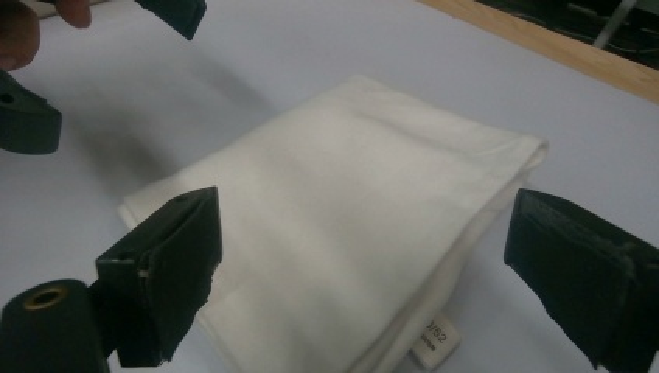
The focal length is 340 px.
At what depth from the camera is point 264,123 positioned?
192mm

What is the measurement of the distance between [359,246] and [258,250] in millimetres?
43

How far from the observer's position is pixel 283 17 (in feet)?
1.07

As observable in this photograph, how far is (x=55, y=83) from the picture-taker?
25.7cm

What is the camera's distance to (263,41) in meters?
0.30

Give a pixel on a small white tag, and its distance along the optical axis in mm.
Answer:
(435, 341), 146 mm

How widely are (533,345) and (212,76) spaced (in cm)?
26.7

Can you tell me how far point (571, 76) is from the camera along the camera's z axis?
27.5 centimetres

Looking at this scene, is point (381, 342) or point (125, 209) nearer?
point (381, 342)

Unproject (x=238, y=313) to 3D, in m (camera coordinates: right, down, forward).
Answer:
(-0.035, 0.049, 0.129)

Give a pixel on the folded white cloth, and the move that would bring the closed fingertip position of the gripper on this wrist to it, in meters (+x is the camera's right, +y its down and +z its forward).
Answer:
[342,233], offset (-0.003, 0.014, 0.033)

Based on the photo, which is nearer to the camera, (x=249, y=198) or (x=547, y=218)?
(x=547, y=218)

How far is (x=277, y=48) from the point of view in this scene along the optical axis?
0.959 feet

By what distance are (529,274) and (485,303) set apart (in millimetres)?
83

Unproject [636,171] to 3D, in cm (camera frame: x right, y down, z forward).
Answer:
(19.4, -0.9, 21.2)

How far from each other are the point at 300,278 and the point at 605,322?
9.7 centimetres

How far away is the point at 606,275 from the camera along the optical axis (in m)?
0.07

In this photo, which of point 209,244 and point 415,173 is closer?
point 209,244

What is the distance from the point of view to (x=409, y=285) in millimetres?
128
